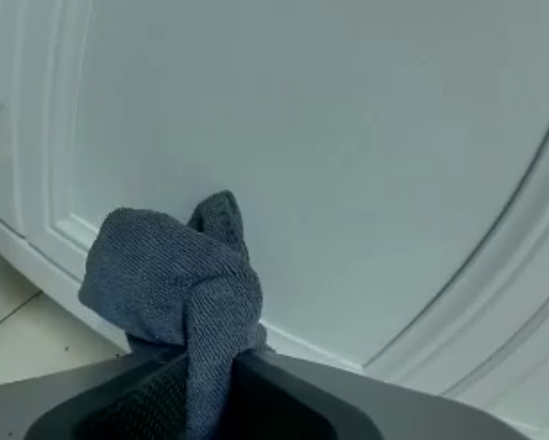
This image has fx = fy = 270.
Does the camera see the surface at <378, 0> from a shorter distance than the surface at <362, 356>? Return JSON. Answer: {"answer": true}
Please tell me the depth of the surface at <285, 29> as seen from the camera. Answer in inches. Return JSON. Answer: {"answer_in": 3.4}
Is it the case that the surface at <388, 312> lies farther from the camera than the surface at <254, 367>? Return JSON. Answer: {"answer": true}
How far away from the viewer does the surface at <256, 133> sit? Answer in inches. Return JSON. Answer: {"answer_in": 4.1}
